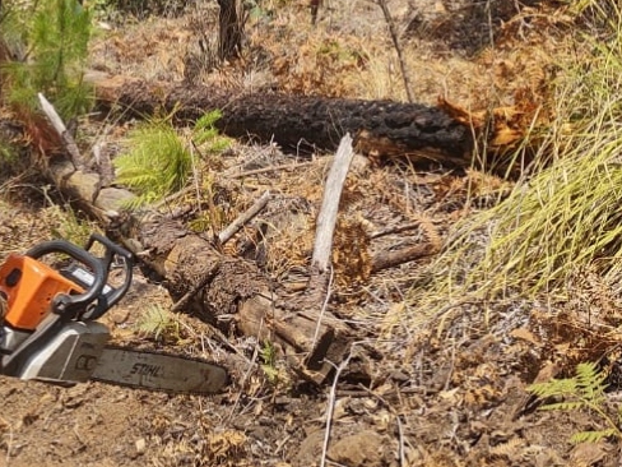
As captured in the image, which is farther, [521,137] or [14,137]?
[14,137]

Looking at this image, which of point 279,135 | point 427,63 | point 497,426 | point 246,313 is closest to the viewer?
point 497,426

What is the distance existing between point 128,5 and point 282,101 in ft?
13.1

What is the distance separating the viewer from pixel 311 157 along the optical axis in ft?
18.6

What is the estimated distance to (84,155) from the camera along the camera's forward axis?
6132mm

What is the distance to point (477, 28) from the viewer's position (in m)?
8.56

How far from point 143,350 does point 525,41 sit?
3984 mm

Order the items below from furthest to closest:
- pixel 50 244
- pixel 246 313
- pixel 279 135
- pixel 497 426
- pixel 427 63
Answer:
pixel 427 63 > pixel 279 135 > pixel 246 313 > pixel 497 426 > pixel 50 244

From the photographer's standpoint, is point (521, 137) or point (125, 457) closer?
point (125, 457)

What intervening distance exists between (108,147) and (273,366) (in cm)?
254

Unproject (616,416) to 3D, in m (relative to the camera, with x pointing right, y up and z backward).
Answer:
(0.89, -0.53, -3.31)

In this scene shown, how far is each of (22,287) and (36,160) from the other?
359 cm

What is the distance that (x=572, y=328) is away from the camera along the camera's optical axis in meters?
3.55

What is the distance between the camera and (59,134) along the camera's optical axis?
5724 mm

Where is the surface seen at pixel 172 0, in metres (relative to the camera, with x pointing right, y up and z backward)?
(-1.20, 2.02, -9.18)

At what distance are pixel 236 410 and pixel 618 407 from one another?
1.30 meters

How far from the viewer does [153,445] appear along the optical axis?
12.8ft

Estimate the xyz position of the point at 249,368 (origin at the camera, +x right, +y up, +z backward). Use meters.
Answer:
(-0.23, -0.49, -3.98)

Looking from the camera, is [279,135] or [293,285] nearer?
[293,285]

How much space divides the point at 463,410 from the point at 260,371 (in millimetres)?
765

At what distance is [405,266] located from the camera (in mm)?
4439

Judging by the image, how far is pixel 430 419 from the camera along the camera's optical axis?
3.59 meters

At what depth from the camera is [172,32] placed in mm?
8904
